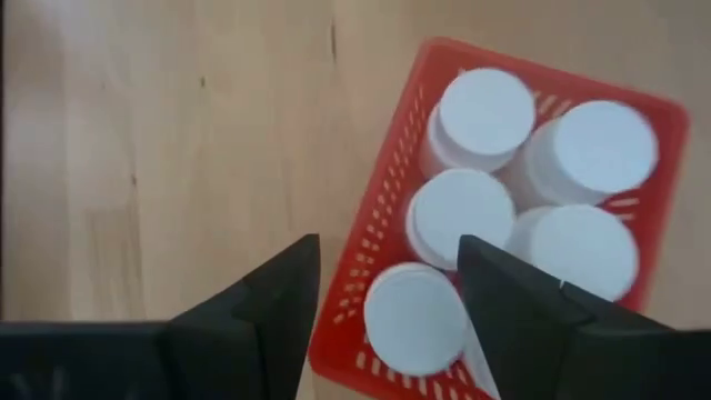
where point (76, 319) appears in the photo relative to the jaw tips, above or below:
below
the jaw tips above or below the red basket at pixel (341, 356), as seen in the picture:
above
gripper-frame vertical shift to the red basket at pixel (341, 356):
49 mm down
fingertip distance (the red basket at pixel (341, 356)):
54 mm
